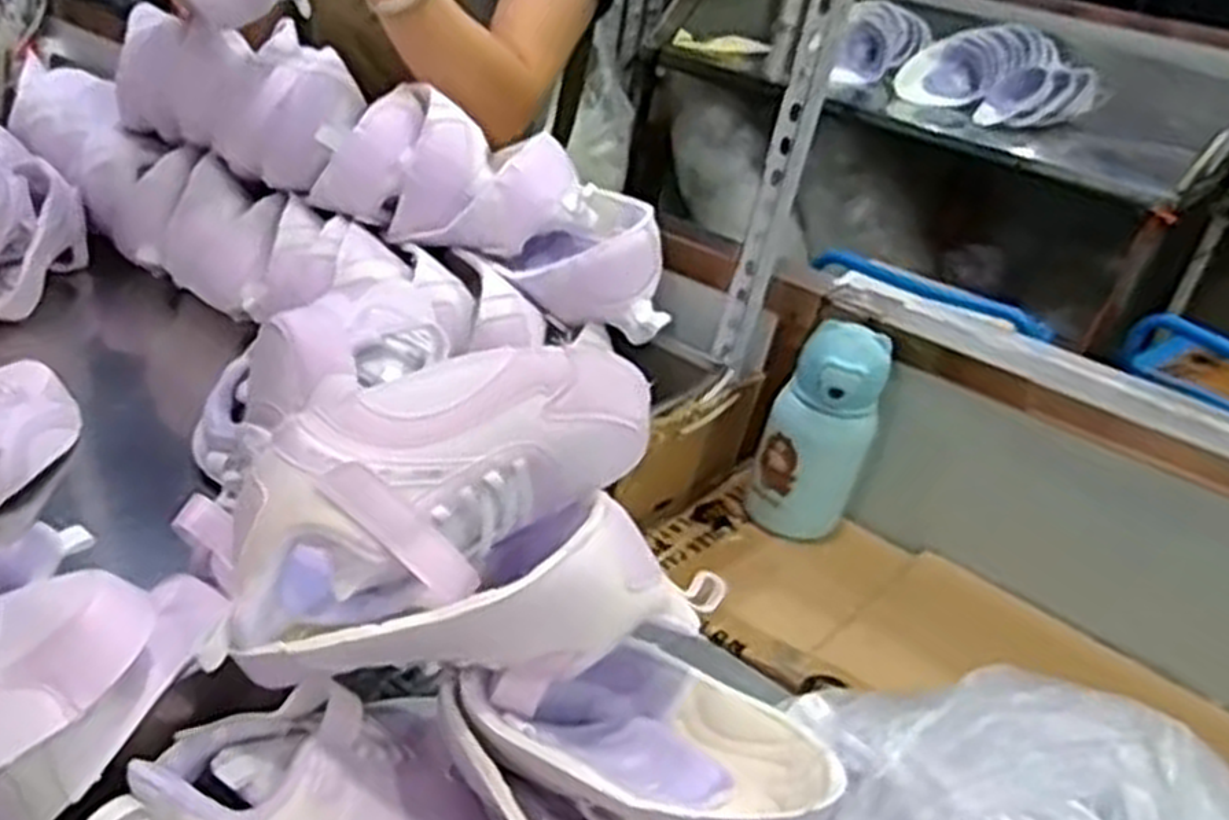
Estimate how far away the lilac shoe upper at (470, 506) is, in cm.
53.7
